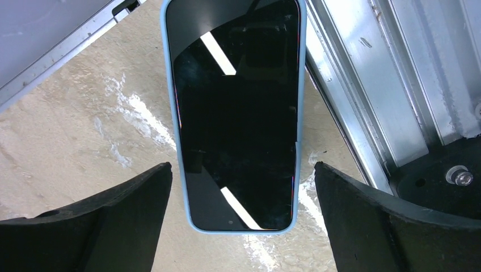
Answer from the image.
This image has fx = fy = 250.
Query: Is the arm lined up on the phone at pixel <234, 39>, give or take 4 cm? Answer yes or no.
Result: no
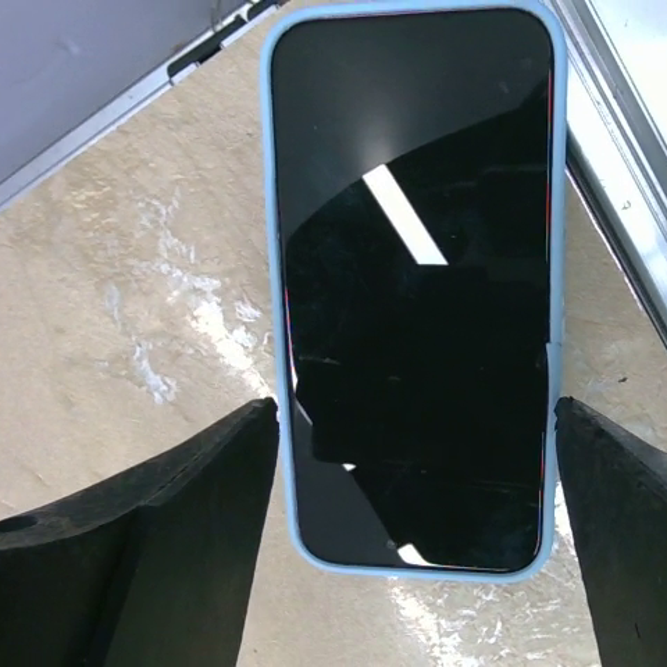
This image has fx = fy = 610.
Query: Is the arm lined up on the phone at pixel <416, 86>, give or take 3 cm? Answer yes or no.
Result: no
